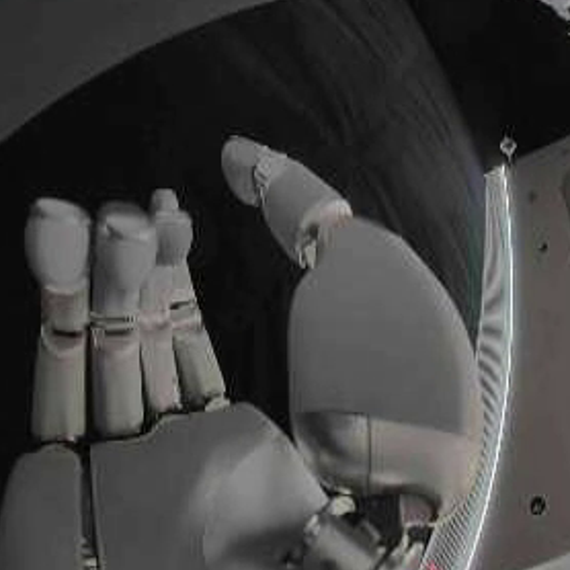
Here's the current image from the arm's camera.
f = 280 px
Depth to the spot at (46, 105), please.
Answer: 17.3 cm
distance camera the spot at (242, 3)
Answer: 32.9 cm
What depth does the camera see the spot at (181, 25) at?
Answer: 26.2 cm
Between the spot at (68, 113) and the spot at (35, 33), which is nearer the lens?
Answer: The spot at (35, 33)
